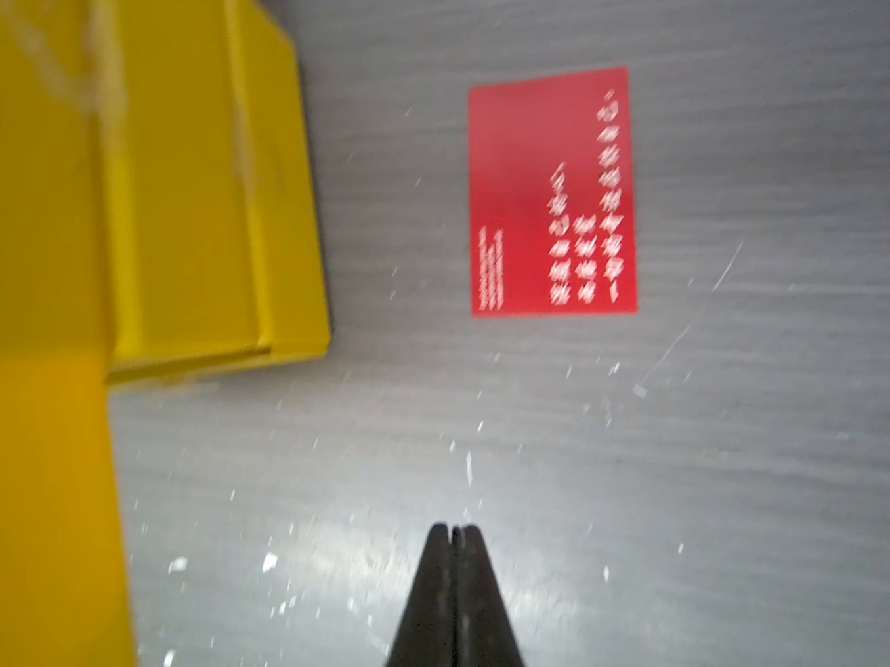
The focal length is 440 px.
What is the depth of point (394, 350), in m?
0.29
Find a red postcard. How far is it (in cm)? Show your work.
Pixel: (551, 128)
Edge pixels: (546, 78), (554, 315)
Size in the image = √((554 - 546)² + (315 - 78)²) = 237 px
True size ≈ 13.9 cm
Distance from the camera = focal length · true size / size in the image = 440 · 13.9 / 237 = 25.8 cm
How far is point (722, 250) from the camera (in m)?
0.25
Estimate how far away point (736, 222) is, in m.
0.24
